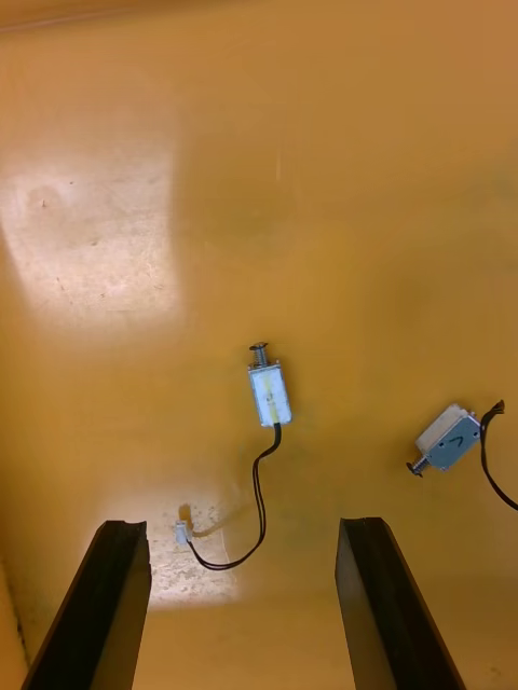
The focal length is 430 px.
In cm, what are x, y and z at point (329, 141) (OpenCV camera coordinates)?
(2.6, -6.3, 13.7)

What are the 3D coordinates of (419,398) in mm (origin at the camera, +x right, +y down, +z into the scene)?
(61, 23, 151)

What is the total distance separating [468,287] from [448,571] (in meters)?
0.111

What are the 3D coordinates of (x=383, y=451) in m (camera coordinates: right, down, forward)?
(0.050, 0.043, 0.156)

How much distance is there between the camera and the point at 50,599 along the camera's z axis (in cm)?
17.3

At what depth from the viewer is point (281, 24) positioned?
13.2 centimetres

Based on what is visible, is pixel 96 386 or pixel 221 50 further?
pixel 96 386

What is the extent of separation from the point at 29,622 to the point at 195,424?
115 millimetres

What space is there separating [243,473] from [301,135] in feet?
0.396

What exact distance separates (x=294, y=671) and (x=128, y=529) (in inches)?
5.24

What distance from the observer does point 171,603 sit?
6.74 inches

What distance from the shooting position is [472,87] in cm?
13.3

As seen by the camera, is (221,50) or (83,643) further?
(221,50)

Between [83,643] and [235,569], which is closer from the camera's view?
[83,643]

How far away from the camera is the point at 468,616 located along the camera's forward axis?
167 mm

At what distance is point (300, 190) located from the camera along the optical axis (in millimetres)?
140

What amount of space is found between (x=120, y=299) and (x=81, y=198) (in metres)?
0.036

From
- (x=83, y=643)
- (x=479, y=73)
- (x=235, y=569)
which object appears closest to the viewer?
(x=83, y=643)

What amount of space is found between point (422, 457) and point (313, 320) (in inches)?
2.41

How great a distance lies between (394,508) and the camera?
6.29 inches

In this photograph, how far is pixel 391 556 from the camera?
0.087m

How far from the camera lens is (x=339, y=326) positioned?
5.82 inches

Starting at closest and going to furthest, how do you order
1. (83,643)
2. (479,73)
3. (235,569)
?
(83,643), (479,73), (235,569)
